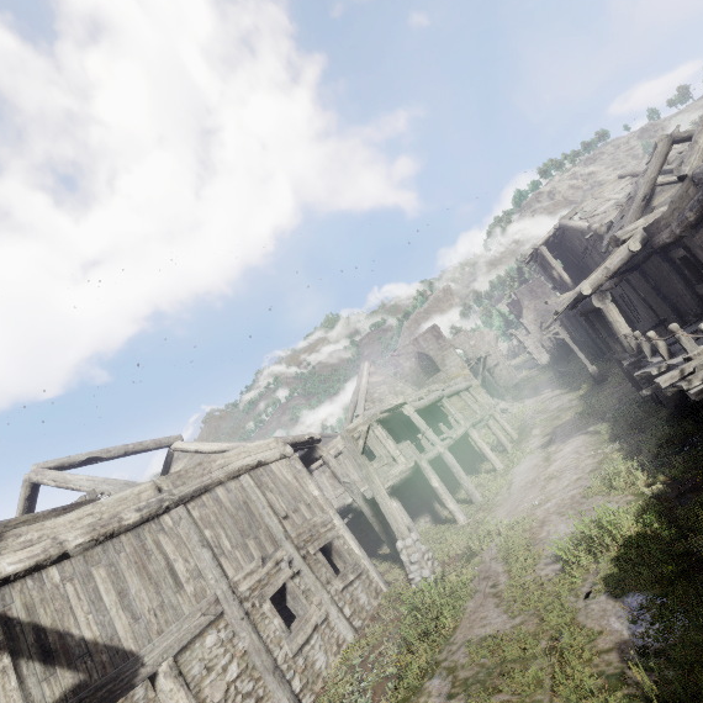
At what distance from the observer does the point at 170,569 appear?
8408mm

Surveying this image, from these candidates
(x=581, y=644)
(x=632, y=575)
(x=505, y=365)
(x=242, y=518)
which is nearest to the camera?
(x=581, y=644)

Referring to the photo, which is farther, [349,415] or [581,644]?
[349,415]

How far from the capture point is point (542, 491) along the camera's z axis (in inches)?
502

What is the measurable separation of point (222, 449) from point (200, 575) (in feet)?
19.6

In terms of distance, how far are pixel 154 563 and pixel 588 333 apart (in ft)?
128

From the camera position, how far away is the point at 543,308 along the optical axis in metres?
57.7

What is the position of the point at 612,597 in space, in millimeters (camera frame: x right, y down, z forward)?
(3749, 3543, 5923)

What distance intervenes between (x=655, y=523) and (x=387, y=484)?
33.1 ft

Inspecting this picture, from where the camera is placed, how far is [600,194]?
27871mm

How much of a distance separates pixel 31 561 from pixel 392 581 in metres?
10.3

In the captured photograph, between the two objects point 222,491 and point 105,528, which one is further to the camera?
point 222,491

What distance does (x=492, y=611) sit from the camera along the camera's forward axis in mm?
7551

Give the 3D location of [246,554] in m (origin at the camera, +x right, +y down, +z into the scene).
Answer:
(-2.64, 5.05, 9.95)

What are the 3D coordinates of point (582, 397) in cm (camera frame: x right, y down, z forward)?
(1517, 304, 2649)

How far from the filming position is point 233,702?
301 inches

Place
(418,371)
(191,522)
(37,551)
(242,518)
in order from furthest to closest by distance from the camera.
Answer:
(418,371)
(242,518)
(191,522)
(37,551)

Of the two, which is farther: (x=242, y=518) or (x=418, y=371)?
(x=418, y=371)

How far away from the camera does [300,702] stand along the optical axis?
8.54 m

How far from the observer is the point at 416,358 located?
1564 inches

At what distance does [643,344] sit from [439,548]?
8.42 meters

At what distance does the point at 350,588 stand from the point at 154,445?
9017 mm

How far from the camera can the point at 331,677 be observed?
906 centimetres
